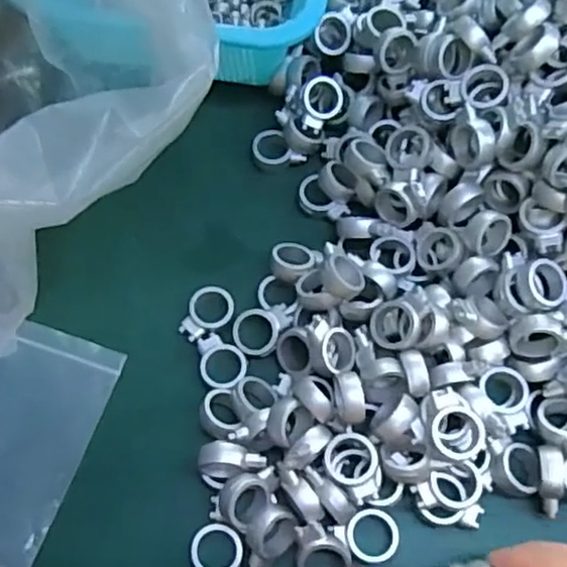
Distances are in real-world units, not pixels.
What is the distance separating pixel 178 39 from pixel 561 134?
19.9cm

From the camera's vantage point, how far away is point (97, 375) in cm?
35.7

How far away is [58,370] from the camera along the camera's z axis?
0.357 metres

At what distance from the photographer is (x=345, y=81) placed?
433 mm

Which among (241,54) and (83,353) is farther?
(241,54)

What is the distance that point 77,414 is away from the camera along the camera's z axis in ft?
1.144

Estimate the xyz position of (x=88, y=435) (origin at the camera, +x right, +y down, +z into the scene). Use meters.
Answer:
(-0.107, 0.083, 0.345)

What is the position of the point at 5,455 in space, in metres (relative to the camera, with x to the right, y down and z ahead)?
(-0.151, 0.094, 0.340)

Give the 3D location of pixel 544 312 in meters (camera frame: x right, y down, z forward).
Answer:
(0.134, 0.016, 0.345)

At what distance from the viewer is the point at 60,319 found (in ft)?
1.219

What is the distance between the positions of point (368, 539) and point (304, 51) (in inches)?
11.65

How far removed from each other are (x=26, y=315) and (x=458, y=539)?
264mm

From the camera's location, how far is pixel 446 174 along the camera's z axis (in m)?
0.383

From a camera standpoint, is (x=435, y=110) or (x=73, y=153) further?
(x=435, y=110)

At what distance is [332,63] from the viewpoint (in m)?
0.430

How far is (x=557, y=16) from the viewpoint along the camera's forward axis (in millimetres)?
370

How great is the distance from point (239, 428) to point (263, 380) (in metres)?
0.032

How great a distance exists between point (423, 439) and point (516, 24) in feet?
0.770

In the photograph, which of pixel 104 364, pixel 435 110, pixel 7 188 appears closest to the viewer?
pixel 7 188

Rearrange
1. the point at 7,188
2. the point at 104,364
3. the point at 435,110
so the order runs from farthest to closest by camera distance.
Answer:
1. the point at 435,110
2. the point at 104,364
3. the point at 7,188

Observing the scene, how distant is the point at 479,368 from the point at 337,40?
22.8cm

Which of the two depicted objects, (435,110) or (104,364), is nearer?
(104,364)

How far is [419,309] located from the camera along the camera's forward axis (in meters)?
0.340
